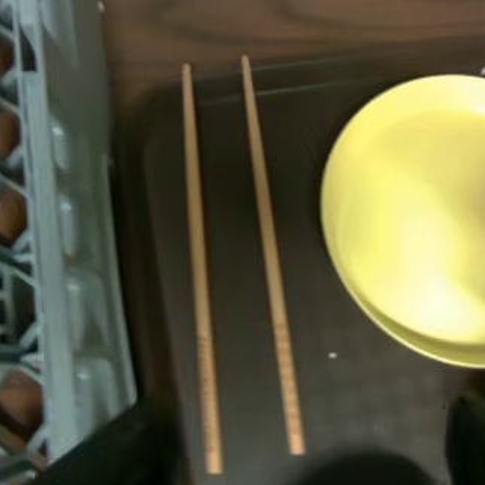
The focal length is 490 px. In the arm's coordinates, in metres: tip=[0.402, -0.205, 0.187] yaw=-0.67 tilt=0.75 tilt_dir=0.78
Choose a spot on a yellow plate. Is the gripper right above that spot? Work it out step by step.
Yellow plate: at (467, 216)
Spot straight below the gripper: (262, 400)
Offset right in the image ≈ 0.126 m
Offset up in the image ≈ 0.113 m
Image right, in the arm's axes = (cos(yaw), sin(yaw)) = (cos(-0.67), sin(-0.67)) = (0.784, -0.621)
Image up, in the arm's axes = (-sin(yaw), cos(yaw)) = (0.621, 0.784)
Move = offset right × image right + offset up × image up = 0.126 × (0.784, -0.621) + 0.113 × (0.621, 0.784) = (0.169, 0.010) m
Goal = tip + move = (0.402, -0.205) + (0.169, 0.010) = (0.571, -0.195) m
Distance to move = √(0.169² + 0.010²) = 0.169 m
Lined up (within 0.02 m)? 0.169 ≥ 0.02, so no
